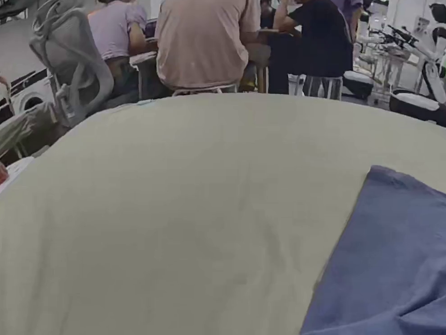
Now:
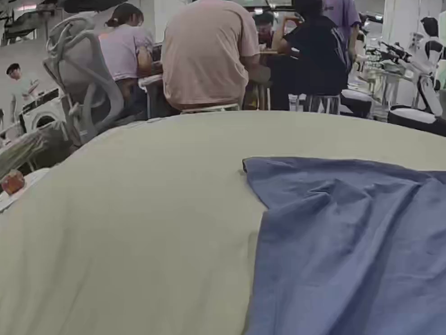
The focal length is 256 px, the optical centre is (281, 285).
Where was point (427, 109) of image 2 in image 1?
[431, 95]
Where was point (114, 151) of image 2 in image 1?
[100, 140]
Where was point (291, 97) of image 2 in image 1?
[290, 76]
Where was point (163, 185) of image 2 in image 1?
[153, 188]
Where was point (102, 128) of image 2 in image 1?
[91, 110]
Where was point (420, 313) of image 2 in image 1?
out of view
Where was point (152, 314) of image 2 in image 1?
out of view
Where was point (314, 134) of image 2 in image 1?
[321, 125]
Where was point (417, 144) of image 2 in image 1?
[429, 140]
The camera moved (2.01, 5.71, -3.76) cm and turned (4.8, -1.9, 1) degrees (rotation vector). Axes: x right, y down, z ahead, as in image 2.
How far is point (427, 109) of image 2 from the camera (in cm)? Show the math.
In image 1: (431, 95)
Lens distortion: too large to triangulate
Depth by eye ≈ 222.7 cm
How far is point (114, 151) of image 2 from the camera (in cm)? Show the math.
In image 1: (100, 140)
Lens distortion: too large to triangulate
Depth by eye ≈ 55.2 cm
